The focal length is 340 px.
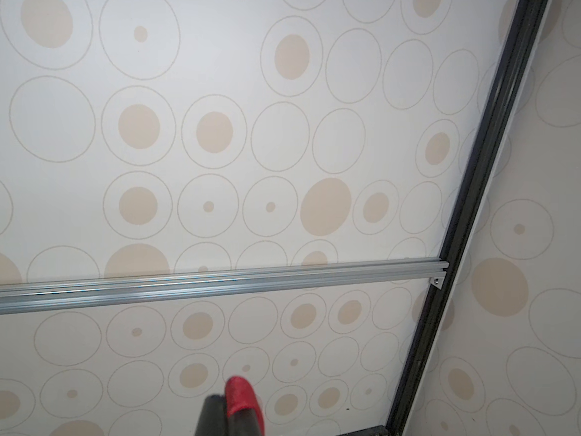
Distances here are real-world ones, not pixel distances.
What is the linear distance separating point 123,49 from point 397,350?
83.5cm

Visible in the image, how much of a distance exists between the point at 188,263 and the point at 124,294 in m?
0.113

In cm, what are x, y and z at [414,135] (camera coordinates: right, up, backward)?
(22.1, 14.4, -68.3)

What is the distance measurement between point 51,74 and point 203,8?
0.217 m

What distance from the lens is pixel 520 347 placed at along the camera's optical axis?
28.05 inches

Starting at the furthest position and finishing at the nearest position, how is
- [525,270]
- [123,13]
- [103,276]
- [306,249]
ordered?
[525,270], [306,249], [103,276], [123,13]

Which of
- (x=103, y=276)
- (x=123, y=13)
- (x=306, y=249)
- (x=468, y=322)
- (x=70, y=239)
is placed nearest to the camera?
(x=123, y=13)

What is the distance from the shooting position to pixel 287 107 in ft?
1.801

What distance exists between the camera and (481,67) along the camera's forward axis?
69.9 cm

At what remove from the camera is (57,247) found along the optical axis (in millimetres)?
449

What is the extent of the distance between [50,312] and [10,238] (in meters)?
0.131

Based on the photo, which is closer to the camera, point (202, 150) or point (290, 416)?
point (202, 150)

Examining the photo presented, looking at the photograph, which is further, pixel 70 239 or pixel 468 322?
pixel 468 322

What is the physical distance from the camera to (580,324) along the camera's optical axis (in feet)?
2.088

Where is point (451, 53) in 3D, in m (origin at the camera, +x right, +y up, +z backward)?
(0.270, 0.268, -0.657)

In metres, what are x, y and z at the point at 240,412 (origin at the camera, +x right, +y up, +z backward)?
(-0.013, -0.045, -0.083)

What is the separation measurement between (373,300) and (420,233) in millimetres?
167

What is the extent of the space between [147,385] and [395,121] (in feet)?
2.135

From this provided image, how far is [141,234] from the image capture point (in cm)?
50.2

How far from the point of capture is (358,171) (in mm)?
653

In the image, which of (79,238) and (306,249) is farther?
(306,249)

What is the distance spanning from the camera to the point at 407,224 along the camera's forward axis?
75.2cm

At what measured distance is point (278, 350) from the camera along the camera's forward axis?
2.360 ft
